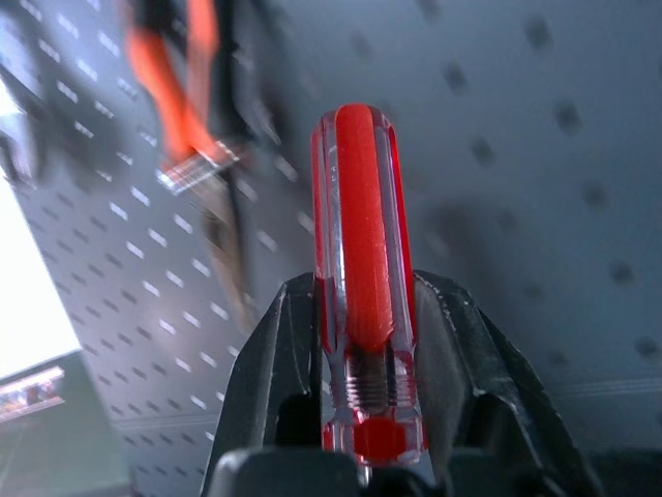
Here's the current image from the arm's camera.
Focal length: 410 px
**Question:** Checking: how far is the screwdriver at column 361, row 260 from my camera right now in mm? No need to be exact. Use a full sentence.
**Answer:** The photo places the screwdriver at column 361, row 260 at a depth of 94 millimeters.

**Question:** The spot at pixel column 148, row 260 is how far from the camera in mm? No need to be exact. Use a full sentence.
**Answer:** Looking through the camera, the spot at pixel column 148, row 260 is about 218 millimeters away.

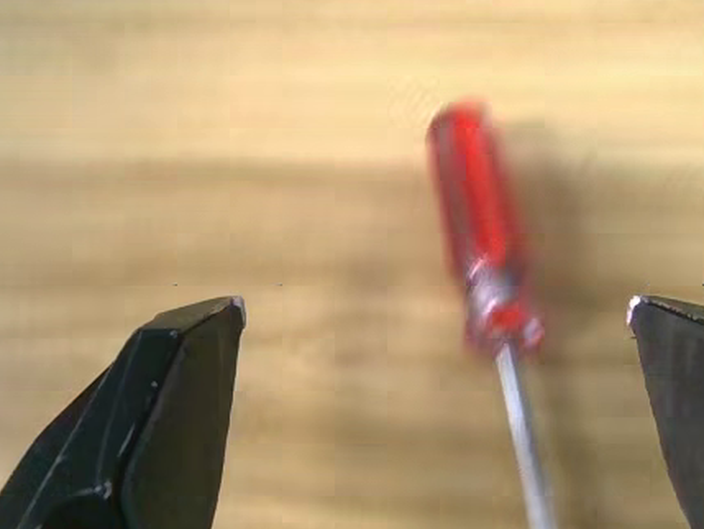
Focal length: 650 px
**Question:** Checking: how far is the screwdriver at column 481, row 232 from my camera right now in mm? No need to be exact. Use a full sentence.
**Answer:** The photo places the screwdriver at column 481, row 232 at a depth of 172 millimeters.

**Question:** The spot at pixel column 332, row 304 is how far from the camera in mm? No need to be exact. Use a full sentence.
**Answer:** Looking through the camera, the spot at pixel column 332, row 304 is about 185 millimeters away.

